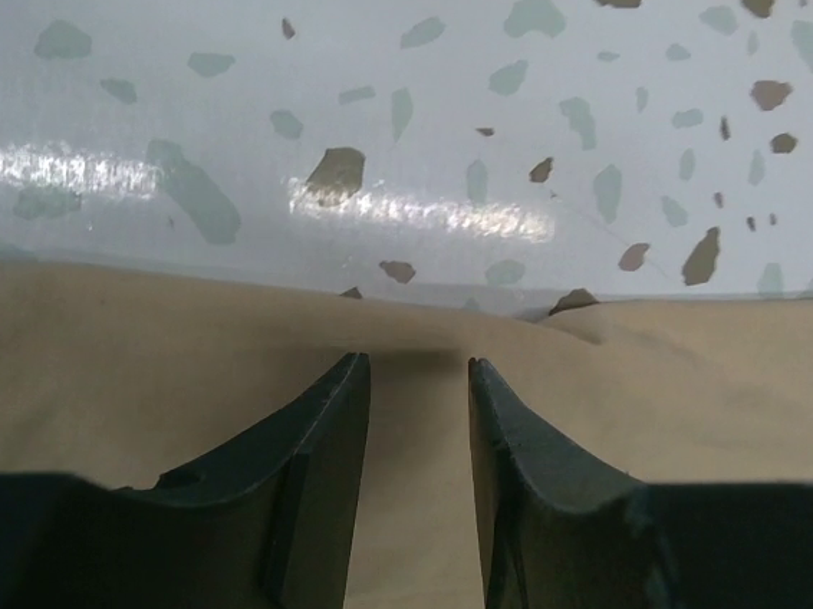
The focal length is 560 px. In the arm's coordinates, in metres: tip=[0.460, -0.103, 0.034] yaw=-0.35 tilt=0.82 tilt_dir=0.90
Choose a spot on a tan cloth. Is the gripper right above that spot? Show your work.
Tan cloth: at (118, 372)
Spot straight below the gripper: (402, 355)
Offset right in the image ≈ -0.075 m
Offset up in the image ≈ -0.001 m
Image right, in the arm's axes = (cos(yaw), sin(yaw)) = (cos(-0.35), sin(-0.35)) = (0.939, -0.343)
Image up, in the arm's axes = (-sin(yaw), cos(yaw)) = (0.343, 0.939)
Move = offset right × image right + offset up × image up = -0.075 × (0.939, -0.343) + (-0.001) × (0.343, 0.939) = (-0.071, 0.025) m
New position = tip + move = (0.460, -0.103) + (-0.071, 0.025) = (0.389, -0.078) m
Length of the move = √((-0.071)² + 0.025²) = 0.075 m
Lined up (within 0.02 m)? 0.075 ≥ 0.02, so no
